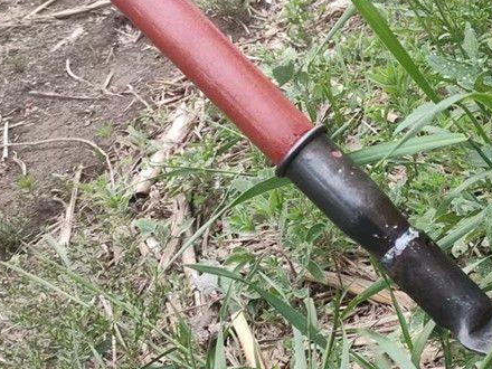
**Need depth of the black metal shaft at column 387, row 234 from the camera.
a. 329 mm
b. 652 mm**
b.

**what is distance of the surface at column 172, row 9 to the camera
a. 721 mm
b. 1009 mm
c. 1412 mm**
a.

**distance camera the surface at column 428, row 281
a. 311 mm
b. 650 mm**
b.

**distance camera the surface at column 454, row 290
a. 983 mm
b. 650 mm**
b.

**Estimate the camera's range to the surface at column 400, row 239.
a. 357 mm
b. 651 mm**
b.

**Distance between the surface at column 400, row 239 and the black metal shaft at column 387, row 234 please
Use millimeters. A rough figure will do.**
10 mm

